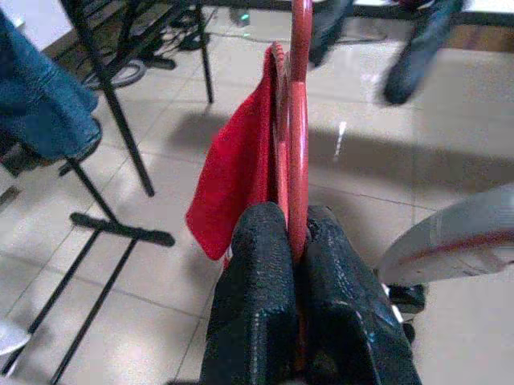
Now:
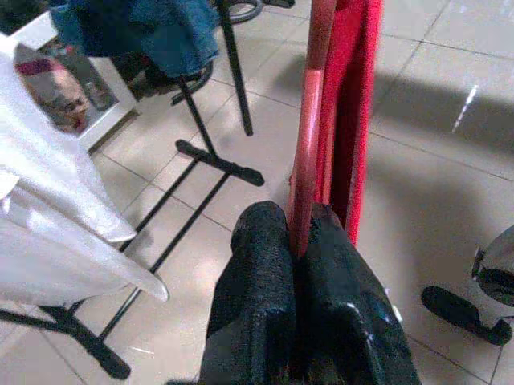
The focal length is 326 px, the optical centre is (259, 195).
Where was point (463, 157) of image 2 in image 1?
[347, 186]
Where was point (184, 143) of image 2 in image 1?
[80, 216]
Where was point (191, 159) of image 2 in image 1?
[91, 231]
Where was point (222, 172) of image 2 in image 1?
[129, 240]
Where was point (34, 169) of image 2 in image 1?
out of view
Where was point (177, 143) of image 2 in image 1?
[71, 216]
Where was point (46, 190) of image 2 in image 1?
out of view
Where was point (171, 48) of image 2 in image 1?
[53, 126]
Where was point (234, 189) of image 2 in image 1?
[144, 255]
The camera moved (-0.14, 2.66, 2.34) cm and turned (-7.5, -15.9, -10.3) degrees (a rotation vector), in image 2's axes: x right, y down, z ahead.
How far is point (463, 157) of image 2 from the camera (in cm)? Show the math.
Same point in image 1: (347, 186)
Lens distortion: small
Corrected for the turn = (347, 186) rotated by (7.5, 15.9, 10.3) degrees = (460, 166)
Shift in y = 166 - 157 = 9 px, too small to triangulate
Depth by eye: about 99.2 cm
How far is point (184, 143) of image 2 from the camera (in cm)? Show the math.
Same point in image 1: (80, 216)
Lens distortion: small
Corrected for the turn = (80, 216) rotated by (7.5, 15.9, 10.3) degrees = (186, 152)
Shift in y = 152 - 143 = 9 px, too small to triangulate
Depth by eye: about 115.6 cm
